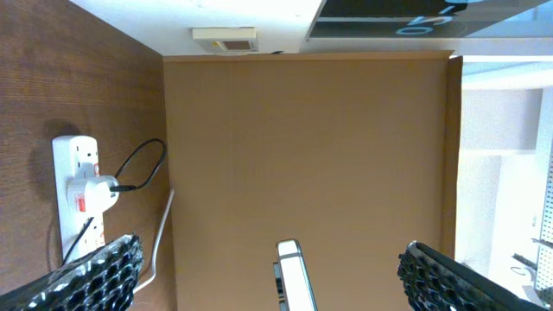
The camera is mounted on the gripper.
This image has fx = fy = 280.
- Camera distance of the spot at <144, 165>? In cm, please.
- 63.1 centimetres.
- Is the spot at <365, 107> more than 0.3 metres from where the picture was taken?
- Yes.
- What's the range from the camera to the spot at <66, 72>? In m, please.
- 0.390 metres.
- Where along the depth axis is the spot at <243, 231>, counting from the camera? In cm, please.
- 79.7 centimetres.
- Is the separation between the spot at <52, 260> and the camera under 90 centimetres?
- Yes.
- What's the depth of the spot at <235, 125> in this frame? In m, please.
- 0.768 metres.
